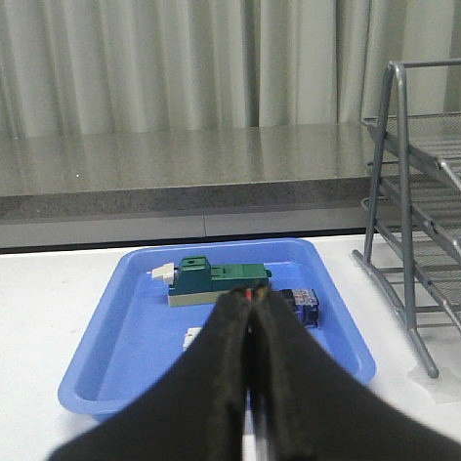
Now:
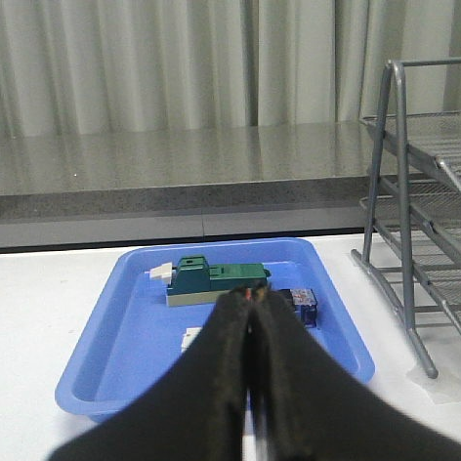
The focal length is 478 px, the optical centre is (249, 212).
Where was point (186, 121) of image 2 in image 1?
[187, 122]
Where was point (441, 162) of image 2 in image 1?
[443, 163]
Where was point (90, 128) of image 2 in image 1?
[92, 129]
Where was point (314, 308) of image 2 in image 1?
[316, 308]
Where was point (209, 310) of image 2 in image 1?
[209, 310]
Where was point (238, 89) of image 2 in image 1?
[240, 90]
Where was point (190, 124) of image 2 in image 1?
[192, 125]
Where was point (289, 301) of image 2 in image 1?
[290, 301]
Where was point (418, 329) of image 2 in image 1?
[419, 329]
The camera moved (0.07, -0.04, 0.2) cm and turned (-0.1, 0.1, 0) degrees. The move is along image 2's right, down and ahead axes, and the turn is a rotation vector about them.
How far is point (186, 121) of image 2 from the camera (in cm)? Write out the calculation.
Match in image 1: (187, 122)
Lens distortion: small
With the camera's turn undone = (187, 122) rotated by (0.1, -0.1, 0) degrees = (186, 121)
Parallax in x = 186 - 186 = 0 px, too small to triangulate
Estimated depth: about 126.2 cm
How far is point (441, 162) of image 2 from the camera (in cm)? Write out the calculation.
Match in image 1: (443, 163)
Lens distortion: small
With the camera's turn undone = (443, 163) rotated by (0.1, -0.1, 0) degrees = (442, 162)
Parallax in x = 442 - 441 = 1 px, too small to triangulate
Estimated depth: about 39.4 cm
